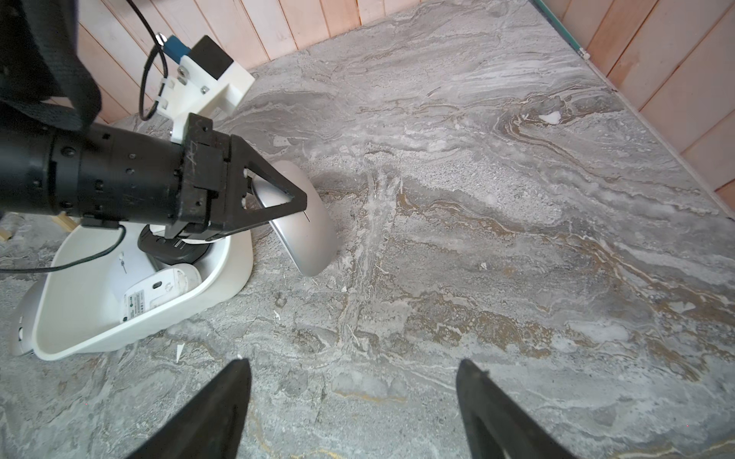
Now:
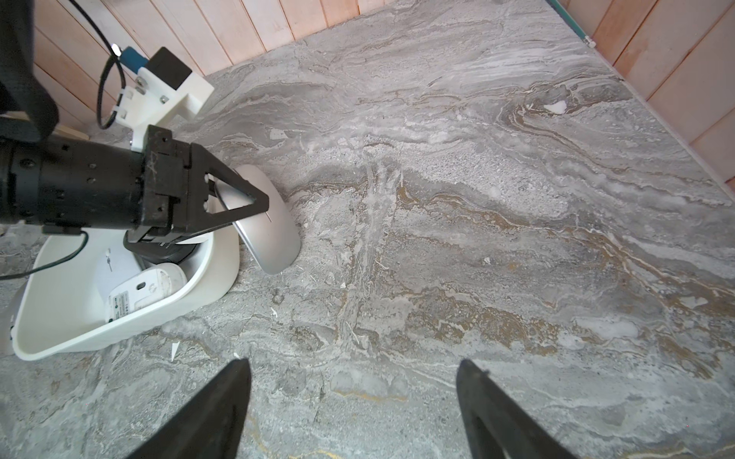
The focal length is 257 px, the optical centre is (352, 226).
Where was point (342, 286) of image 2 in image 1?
[343, 290]
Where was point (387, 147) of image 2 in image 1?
[387, 155]
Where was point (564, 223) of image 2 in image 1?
[558, 230]
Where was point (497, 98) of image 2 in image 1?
[494, 108]
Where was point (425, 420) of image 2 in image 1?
[423, 420]
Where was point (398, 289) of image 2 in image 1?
[397, 293]
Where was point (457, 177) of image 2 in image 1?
[455, 184]
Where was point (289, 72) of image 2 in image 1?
[293, 81]
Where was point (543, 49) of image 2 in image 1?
[539, 61]
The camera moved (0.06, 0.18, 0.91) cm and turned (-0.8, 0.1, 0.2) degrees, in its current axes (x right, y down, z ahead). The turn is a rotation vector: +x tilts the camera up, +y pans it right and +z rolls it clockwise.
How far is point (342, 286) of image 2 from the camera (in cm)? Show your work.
In image 1: (343, 290)
Lens distortion: small
Corrected for the turn = (343, 290) rotated by (0.8, -0.1, -0.2) degrees = (343, 286)
Shift in x = 343 - 342 = 1 px, too small to triangulate
Depth by eye: about 27.6 cm
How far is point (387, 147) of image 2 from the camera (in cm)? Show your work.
In image 1: (387, 155)
Lens distortion: small
Corrected for the turn = (387, 155) rotated by (0.8, -0.1, -0.2) degrees = (386, 151)
Shift in y = 151 - 147 = 4 px, too small to triangulate
Depth by eye: about 33.6 cm
